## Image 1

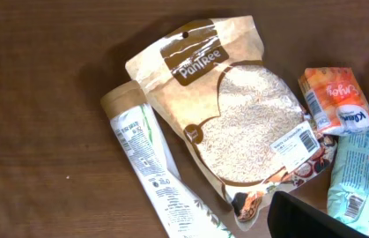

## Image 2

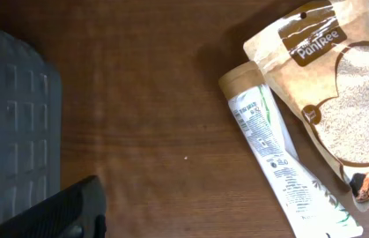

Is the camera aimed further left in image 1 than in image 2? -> no
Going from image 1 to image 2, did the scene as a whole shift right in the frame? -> yes
